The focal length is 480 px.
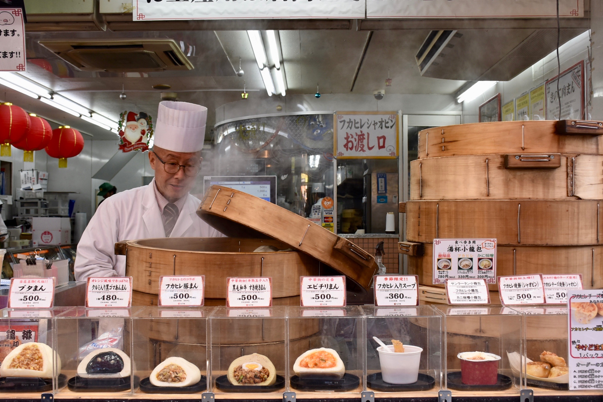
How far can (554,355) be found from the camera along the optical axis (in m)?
1.53

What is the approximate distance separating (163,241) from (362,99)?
210 inches

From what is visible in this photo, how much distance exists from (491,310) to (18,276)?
2.03 meters

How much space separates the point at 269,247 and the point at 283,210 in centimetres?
44

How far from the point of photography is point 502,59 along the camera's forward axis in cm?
375

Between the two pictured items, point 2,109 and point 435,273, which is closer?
point 435,273

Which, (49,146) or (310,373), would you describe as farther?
(49,146)

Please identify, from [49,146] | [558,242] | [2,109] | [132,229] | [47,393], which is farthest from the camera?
[49,146]

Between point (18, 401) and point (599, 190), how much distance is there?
208 centimetres

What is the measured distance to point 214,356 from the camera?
1528 millimetres

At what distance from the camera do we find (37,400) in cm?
135

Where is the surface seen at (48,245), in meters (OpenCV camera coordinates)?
(-3.31, 0.59, 6.18)

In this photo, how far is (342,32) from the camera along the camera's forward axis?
4.55 metres

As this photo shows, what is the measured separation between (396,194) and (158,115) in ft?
13.5

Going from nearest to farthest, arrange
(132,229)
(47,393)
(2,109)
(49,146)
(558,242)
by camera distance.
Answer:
1. (47,393)
2. (558,242)
3. (132,229)
4. (2,109)
5. (49,146)

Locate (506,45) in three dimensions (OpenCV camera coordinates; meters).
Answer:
(1.44, -1.09, 3.44)

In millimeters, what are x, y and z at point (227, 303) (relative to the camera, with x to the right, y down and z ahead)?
(-235, 327, 1525)

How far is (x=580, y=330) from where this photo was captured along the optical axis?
1.46 meters

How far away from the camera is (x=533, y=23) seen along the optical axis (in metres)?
3.04

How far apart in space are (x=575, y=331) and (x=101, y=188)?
827 cm

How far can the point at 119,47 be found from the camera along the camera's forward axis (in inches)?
142

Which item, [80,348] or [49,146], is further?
[49,146]

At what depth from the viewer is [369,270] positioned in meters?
1.89
